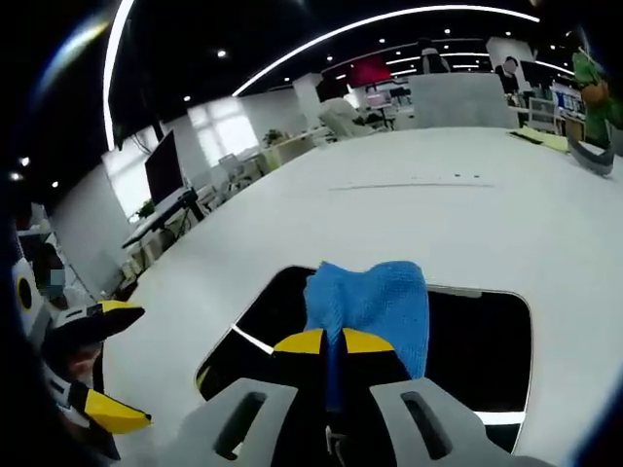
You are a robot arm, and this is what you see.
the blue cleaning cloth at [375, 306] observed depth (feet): 0.4
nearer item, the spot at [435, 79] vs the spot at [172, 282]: spot at [172, 282]
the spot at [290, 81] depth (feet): 14.9
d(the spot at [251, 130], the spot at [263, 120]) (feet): 1.6
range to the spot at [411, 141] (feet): 1.7
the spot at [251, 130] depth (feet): 14.0
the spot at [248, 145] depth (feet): 14.0
